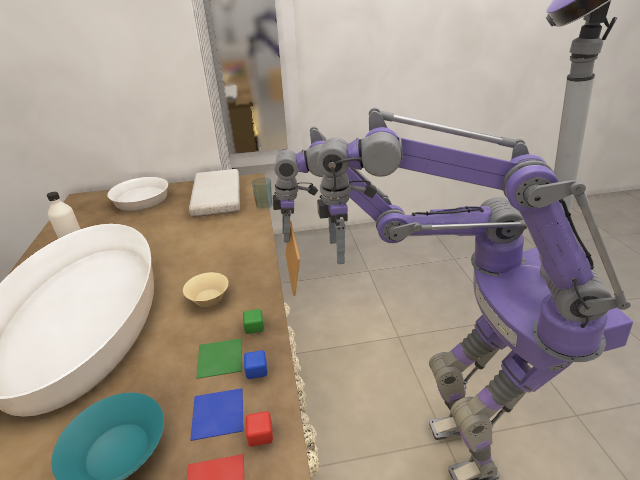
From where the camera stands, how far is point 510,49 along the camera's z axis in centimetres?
270.5

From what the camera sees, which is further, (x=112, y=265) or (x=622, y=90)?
(x=622, y=90)

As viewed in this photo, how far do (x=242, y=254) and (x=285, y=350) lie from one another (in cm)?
47.6

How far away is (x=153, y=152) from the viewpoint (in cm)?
187.4

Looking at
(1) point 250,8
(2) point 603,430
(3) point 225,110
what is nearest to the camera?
(2) point 603,430

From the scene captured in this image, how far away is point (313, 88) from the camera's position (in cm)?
262.0

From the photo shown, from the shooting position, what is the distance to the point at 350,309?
2412 mm

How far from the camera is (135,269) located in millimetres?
1363

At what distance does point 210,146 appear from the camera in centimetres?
190.5

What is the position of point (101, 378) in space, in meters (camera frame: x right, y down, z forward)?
(-0.522, 0.331, 0.985)

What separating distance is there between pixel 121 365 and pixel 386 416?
121.2 cm

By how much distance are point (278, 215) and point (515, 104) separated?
6.127ft

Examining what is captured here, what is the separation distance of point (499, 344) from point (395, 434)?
2.123 ft

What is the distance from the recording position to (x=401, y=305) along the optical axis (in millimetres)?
2424

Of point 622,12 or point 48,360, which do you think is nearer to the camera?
point 48,360

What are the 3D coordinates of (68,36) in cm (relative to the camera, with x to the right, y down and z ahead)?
(-96.7, -78.3, 158.6)

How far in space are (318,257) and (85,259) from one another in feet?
5.419

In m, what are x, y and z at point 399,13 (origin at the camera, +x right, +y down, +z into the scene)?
(0.477, -1.360, 2.475)

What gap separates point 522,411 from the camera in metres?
1.819

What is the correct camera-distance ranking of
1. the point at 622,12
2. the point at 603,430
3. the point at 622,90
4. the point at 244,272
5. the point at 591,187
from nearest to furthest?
the point at 244,272 < the point at 603,430 < the point at 622,12 < the point at 622,90 < the point at 591,187

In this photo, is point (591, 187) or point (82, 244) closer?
point (82, 244)

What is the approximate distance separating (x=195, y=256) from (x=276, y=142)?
1.430 meters

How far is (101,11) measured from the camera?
1562 millimetres
